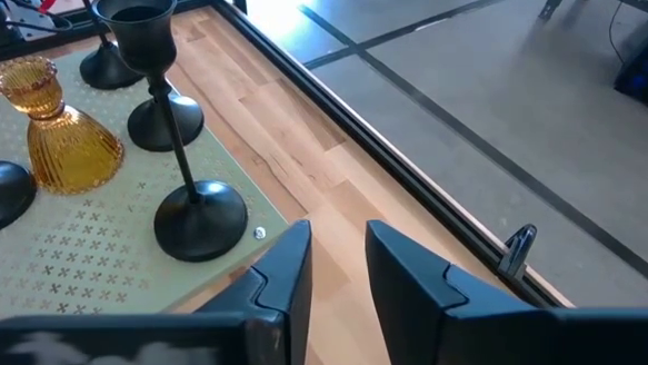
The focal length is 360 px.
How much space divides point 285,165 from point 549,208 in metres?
1.491

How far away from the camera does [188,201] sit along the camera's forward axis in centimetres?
25.1

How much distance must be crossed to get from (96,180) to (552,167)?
6.250 feet

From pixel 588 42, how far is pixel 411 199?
268.1cm

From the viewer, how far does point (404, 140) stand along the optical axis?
174.1 cm

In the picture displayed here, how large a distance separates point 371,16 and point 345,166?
2230 mm

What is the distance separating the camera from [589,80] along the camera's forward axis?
2147mm

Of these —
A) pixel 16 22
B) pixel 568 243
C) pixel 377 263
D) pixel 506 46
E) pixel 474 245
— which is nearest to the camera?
pixel 377 263

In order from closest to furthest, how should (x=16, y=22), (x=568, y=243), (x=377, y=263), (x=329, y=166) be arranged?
(x=377, y=263), (x=329, y=166), (x=16, y=22), (x=568, y=243)

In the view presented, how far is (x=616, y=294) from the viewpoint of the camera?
1.361 metres

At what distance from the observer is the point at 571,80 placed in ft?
7.008

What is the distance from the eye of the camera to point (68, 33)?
60.7cm

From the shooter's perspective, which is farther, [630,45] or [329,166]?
[630,45]

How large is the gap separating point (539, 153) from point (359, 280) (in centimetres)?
170.9

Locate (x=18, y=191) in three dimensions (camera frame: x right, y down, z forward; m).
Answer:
(-0.232, 0.007, 0.264)

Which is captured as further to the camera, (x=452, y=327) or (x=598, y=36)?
(x=598, y=36)

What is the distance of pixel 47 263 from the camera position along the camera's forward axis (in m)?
0.244

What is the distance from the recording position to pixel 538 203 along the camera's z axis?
1.584 m

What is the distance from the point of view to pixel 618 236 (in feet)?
4.964

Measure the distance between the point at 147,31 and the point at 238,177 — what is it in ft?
0.563

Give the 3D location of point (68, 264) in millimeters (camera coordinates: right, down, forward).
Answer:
(-178, 57, 245)

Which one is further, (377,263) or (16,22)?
(16,22)

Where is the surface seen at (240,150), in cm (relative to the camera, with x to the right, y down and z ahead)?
(-11.6, -4.4, 50.0)
